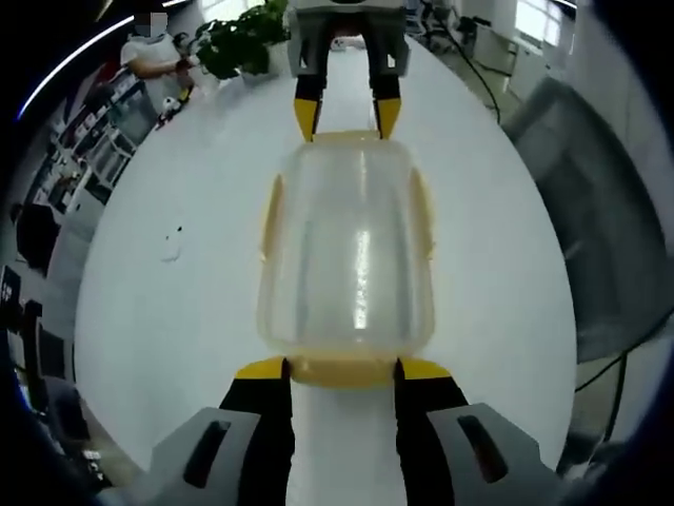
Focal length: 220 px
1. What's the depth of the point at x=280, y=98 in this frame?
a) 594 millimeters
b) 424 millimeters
b) 424 millimeters
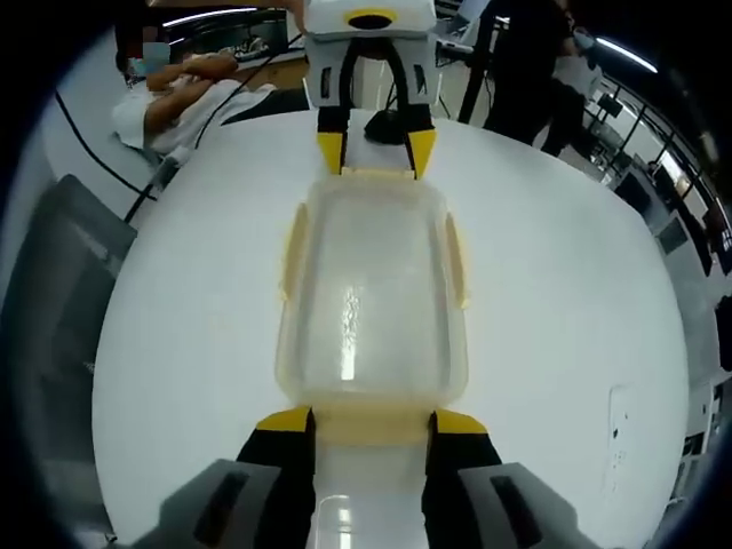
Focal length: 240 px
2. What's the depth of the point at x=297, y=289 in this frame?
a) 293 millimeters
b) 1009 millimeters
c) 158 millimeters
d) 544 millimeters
c) 158 millimeters
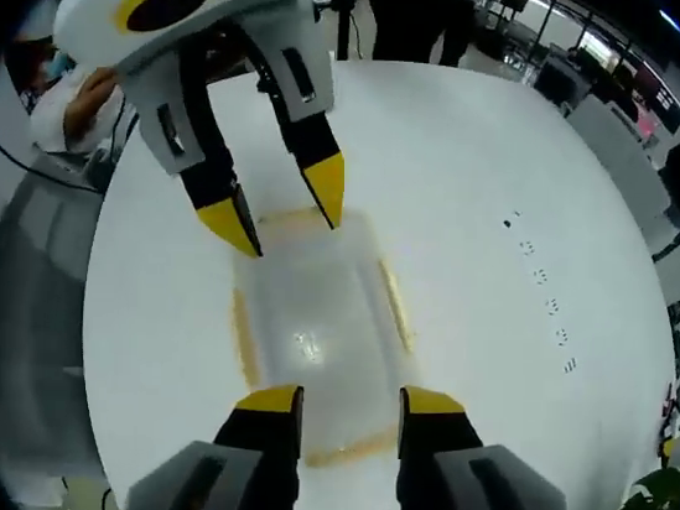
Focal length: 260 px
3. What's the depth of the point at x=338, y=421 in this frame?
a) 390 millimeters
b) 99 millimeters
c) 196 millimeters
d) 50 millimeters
c) 196 millimeters
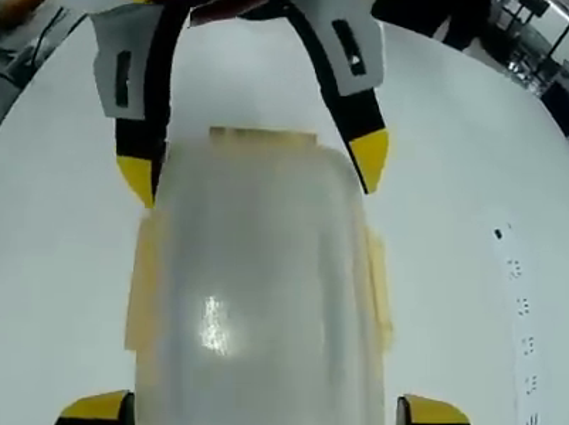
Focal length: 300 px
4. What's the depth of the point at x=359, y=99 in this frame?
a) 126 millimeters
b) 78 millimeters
a) 126 millimeters
